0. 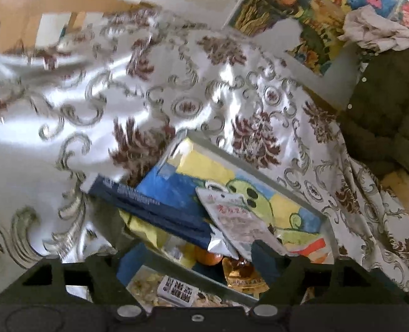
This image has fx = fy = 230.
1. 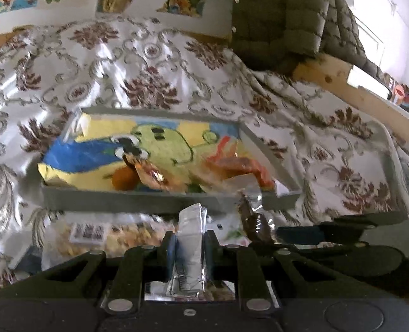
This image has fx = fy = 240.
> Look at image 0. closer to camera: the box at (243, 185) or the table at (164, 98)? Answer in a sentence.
Of the box at (243, 185) and the table at (164, 98), the camera is closer to the box.
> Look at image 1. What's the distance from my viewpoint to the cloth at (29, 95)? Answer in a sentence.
The camera sees the cloth at (29, 95) at a depth of 41.1 cm.
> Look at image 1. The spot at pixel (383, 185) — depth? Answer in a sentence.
The depth of the spot at pixel (383, 185) is 40.2 cm.
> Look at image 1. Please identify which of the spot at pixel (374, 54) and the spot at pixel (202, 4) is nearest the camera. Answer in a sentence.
Comparing how far the spot at pixel (374, 54) and the spot at pixel (202, 4) are from the camera, the nearer is the spot at pixel (202, 4).
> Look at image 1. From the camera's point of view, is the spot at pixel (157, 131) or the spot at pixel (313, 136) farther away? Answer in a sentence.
Checking the spot at pixel (313, 136) against the spot at pixel (157, 131), the farther from the camera turns out to be the spot at pixel (313, 136).
